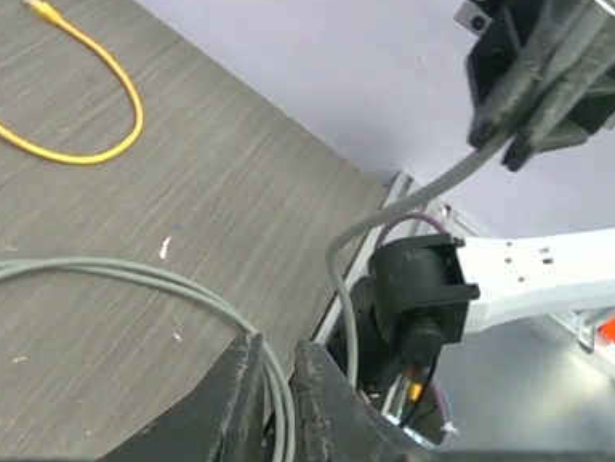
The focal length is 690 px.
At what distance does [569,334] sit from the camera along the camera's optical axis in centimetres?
83.6

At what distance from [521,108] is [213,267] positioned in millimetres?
427

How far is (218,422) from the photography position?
0.301 feet

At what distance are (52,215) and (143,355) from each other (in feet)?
0.462

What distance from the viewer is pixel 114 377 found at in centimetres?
49.8

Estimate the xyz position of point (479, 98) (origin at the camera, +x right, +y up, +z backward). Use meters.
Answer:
(0.063, 0.048, -0.260)

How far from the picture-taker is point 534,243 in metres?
0.540

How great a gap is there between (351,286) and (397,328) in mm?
162

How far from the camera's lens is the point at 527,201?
2.685ft

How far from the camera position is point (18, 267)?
51.0 cm

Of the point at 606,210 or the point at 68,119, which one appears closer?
the point at 68,119

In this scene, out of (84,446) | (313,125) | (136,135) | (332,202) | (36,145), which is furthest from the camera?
(313,125)

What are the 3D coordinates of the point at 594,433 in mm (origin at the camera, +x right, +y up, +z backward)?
(310, -219, -743)

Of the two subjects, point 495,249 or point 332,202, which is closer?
point 495,249

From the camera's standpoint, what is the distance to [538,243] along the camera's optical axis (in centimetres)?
54.0

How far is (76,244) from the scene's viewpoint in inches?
21.83

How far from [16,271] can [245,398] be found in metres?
0.449

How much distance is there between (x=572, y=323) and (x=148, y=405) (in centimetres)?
56.4

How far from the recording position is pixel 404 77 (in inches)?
30.75

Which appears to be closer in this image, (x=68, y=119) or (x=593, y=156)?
(x=68, y=119)

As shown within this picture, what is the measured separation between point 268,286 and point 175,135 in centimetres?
18.7

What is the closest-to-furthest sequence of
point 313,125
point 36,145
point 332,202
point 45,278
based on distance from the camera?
point 45,278, point 36,145, point 332,202, point 313,125

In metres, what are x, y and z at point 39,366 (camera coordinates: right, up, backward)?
(-0.188, -0.095, -0.474)
